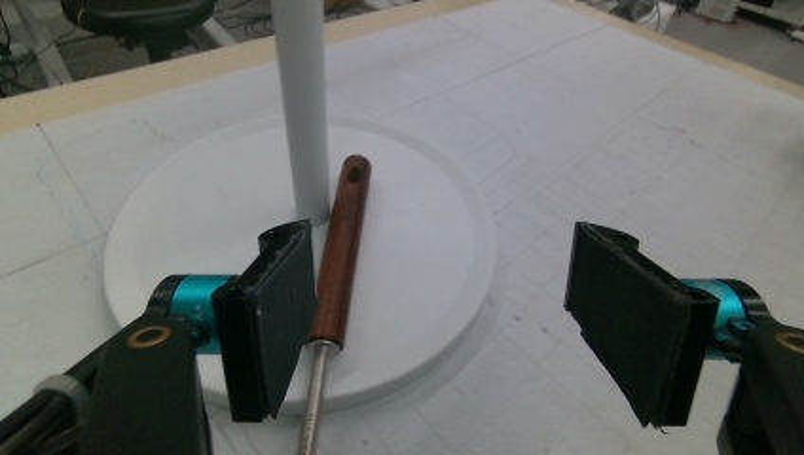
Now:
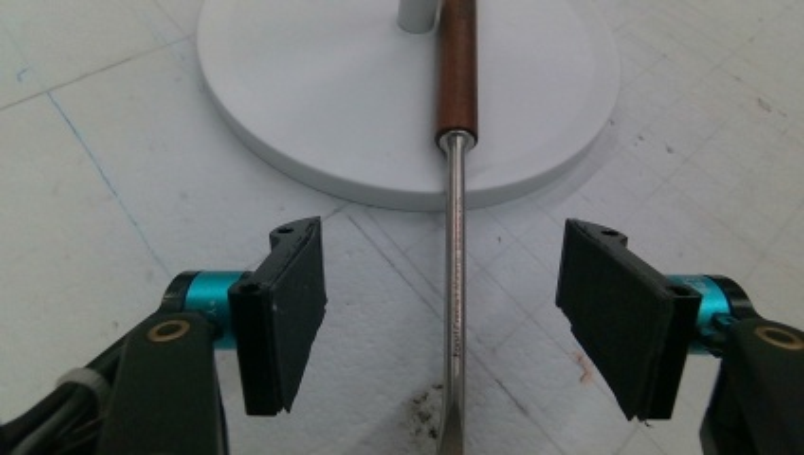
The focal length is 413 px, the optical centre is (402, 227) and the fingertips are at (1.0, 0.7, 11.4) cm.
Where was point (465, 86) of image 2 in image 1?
[337, 291]
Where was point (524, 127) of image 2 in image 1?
[399, 321]
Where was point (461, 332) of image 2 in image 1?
out of view
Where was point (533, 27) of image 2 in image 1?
[423, 215]
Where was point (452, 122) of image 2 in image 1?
[318, 331]
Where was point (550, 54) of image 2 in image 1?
[435, 241]
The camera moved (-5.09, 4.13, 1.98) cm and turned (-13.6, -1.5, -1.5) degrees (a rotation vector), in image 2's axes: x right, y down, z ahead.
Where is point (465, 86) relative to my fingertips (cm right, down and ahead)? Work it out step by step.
In image 1: (337, 291)
Lens distortion: small
Corrected for the turn = (337, 291) rotated by (13.6, 1.5, 1.5) degrees = (348, 191)
Shift in x = 348 - 465 = -117 px
Pixels from centre = 348 - 402 = -54 px
Depth = (focal length * move right - pixels from centre * move ahead) / shift = (413 * (-5.09) - (-54) * 1.98) / (-117) = (-2102.17 - (-106.92)) / (-117) = -1995.25 / (-117) = 17.1 cm
Right of the camera = (x - centre x) * depth / focal length = (465 - 402) * 17.1 / 413 = 2.6 cm
Down from the camera = (y - centre y) * depth / focal length = (86 - 227) * 17.1 / 413 = -5.8 cm
From the fingertips = (right, down, depth) - fingertips = (2.6, -5.8, 17.1) - (1.0, 0.7, 11.4) = (1.6, -6.5, 5.7) cm
Would the fingertips close on that exact spot? no
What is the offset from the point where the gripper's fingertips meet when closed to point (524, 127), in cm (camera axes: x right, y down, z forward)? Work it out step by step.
In image 1: (399, 321)
Lens distortion: small
Corrected for the turn = (399, 321) rotated by (13.6, 1.5, 1.5) degrees = (409, 221)
Shift in x = 409 - 524 = -115 px
Pixels from centre = 409 - 402 = 7 px
Depth = (focal length * move right - pixels from centre * move ahead) / shift = (413 * (-5.09) - 7 * 1.98) / (-115) = (-2102.17 - 13.86) / (-115) = -2116.03 / (-115) = 18.4 cm
Right of the camera = (x - centre x) * depth / focal length = (524 - 402) * 18.4 / 413 = 5.4 cm
Down from the camera = (y - centre y) * depth / focal length = (127 - 227) * 18.4 / 413 = -4.5 cm
From the fingertips = (right, down, depth) - fingertips = (5.4, -4.5, 18.4) - (1.0, 0.7, 11.4) = (4.4, -5.2, 7.0) cm
Would the fingertips close on that exact spot? no
